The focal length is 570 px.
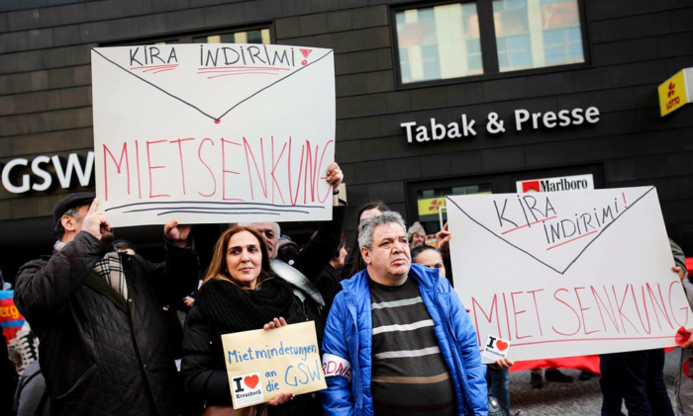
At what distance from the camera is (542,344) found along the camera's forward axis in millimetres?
3105

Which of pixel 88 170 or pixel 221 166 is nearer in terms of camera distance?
pixel 221 166

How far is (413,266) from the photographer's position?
9.09 feet

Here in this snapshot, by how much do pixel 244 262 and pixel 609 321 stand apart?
205 cm

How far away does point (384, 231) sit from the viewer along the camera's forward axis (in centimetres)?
271

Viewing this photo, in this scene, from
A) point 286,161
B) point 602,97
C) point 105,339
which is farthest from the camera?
point 602,97

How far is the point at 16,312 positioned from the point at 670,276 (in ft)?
16.7

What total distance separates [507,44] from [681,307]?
20.4ft

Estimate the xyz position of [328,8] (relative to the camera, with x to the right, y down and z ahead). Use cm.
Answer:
(-28, -305, 864)

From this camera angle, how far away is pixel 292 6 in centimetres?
873

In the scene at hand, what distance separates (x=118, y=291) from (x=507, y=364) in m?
1.93

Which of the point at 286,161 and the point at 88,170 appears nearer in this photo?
the point at 286,161

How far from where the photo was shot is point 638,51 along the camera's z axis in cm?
822

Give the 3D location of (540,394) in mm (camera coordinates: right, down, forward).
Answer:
(2067, 1999, 6047)

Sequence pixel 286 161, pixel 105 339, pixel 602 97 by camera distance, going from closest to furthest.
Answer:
pixel 105 339 < pixel 286 161 < pixel 602 97

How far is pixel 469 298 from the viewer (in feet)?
10.2

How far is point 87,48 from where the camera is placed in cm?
908

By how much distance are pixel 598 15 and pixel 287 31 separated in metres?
4.63

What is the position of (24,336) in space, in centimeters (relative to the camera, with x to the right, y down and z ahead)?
(-275, 110, 483)

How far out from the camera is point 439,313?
102 inches

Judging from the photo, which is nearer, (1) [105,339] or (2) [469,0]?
(1) [105,339]

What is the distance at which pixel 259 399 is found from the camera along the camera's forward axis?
2340 millimetres

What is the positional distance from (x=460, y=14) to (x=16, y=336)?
726cm
